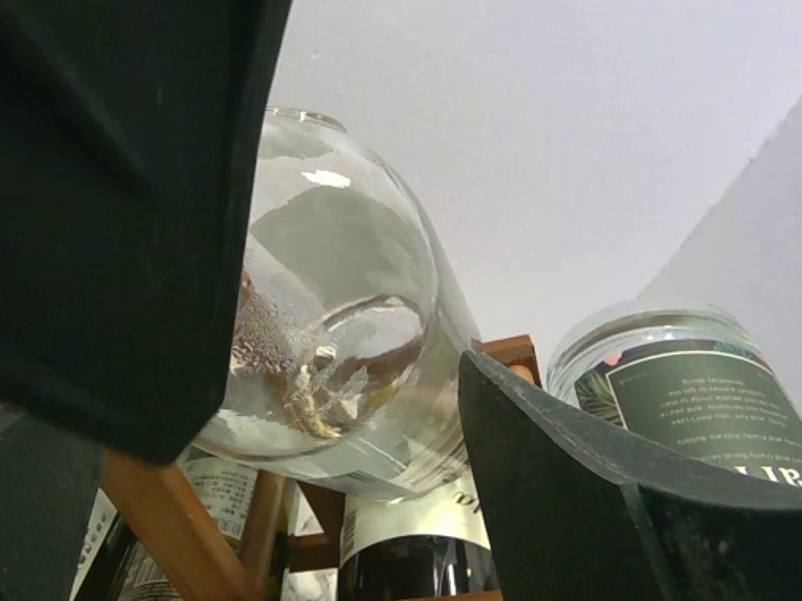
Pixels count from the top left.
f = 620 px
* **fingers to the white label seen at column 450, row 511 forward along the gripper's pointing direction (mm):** 8
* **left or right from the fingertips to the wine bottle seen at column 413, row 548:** right
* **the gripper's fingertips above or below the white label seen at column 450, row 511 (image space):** above
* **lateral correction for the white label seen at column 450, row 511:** right
